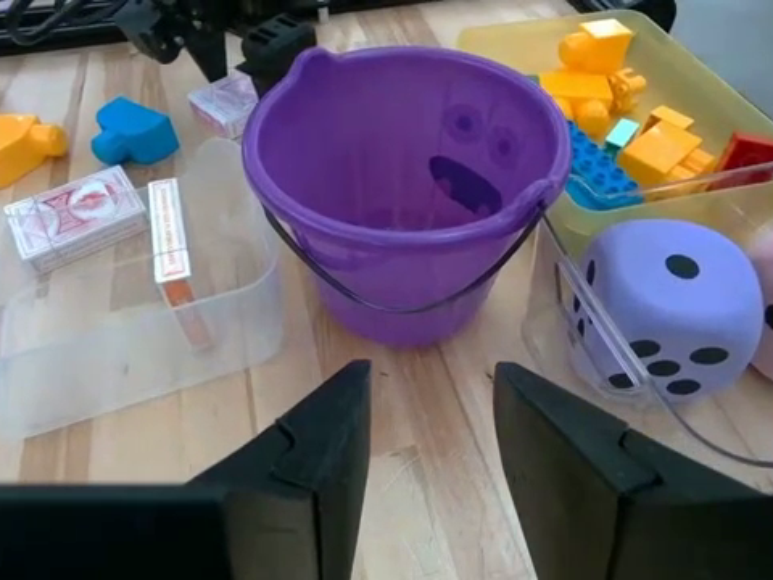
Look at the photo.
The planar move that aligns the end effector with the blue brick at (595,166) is 0.15 meters to the right and 0.01 meters up.
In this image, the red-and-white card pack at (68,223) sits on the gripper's left.
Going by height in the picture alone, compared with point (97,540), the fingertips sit higher.
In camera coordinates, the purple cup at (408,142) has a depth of 0.35 meters.
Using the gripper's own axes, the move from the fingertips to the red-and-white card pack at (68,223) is 0.25 meters to the left, 0.03 meters down and 0.29 meters forward.
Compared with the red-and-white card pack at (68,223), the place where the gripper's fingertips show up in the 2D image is lower.
